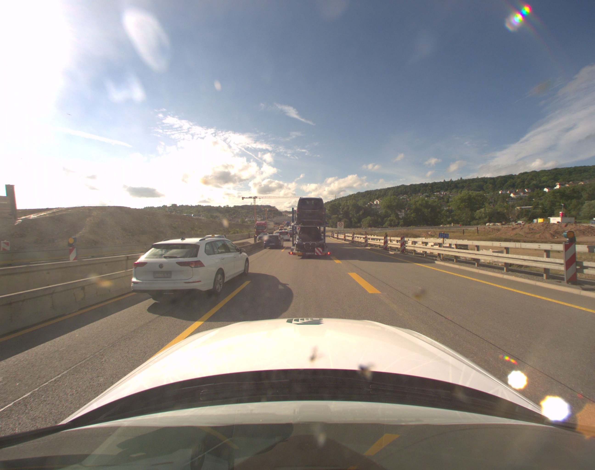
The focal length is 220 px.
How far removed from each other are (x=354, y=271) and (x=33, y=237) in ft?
78.7

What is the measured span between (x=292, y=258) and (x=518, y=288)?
1016cm

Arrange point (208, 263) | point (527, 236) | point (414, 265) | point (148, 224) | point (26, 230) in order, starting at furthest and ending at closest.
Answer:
point (527, 236) > point (148, 224) > point (26, 230) > point (414, 265) > point (208, 263)

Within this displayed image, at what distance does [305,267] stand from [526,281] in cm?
749

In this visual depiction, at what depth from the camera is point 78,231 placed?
20.1 m

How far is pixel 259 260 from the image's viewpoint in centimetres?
1283

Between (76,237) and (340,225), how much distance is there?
121 ft

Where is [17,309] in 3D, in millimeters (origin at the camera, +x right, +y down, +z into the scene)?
(-4639, 1222, 3636)

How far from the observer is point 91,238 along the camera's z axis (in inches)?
790

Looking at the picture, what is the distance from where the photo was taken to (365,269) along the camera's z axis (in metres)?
9.48

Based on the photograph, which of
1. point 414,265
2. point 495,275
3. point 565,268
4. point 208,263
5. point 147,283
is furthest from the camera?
point 414,265

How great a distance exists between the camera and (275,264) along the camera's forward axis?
36.1 ft

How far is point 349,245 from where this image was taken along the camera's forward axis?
2612 cm

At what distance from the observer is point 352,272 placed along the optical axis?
883 cm

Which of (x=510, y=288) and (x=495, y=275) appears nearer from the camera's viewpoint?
(x=510, y=288)

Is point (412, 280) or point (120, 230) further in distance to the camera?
point (120, 230)

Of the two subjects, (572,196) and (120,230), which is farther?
(120,230)

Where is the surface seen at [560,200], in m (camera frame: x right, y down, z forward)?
(6.99, -0.89, 6.01)

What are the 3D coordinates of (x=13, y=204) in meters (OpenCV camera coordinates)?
(-25.44, -2.57, 19.66)

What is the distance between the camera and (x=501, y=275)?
7.53 m

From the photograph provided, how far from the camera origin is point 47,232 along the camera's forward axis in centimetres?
1810

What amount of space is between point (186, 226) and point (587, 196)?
44959mm

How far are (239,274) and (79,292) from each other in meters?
3.78
